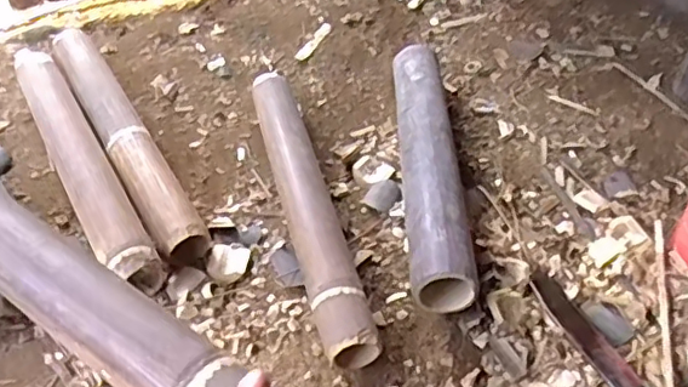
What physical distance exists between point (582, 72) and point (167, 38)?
2.245 feet

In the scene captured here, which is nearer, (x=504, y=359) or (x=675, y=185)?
(x=504, y=359)

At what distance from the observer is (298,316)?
2.614ft

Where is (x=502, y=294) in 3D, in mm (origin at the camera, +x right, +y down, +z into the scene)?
(181, 115, 795)

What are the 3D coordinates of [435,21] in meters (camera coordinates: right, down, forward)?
(0.161, -0.304, 1.236)

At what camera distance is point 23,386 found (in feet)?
2.36

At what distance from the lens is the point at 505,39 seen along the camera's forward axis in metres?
1.20

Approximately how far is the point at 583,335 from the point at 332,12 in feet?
2.36

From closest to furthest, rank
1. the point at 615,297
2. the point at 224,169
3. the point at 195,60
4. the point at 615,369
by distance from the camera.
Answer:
the point at 615,369 → the point at 615,297 → the point at 224,169 → the point at 195,60

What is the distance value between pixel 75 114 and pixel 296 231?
1.200 ft

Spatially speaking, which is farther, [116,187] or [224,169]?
[224,169]

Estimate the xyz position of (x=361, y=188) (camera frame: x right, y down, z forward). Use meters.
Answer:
(0.023, -0.006, 0.940)

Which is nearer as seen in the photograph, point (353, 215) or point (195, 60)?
point (353, 215)

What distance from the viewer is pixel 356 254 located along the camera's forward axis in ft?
2.83

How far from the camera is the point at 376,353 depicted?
726 mm

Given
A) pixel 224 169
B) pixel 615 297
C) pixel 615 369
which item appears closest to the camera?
pixel 615 369

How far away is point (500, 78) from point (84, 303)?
2.700ft

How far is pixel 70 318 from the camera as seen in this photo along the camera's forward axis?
0.49m

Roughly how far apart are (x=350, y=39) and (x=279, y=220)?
433 mm

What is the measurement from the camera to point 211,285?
2.628 ft

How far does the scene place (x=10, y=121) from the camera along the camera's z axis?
3.272 ft

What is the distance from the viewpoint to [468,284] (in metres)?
0.74

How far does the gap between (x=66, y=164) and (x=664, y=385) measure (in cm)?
75.6
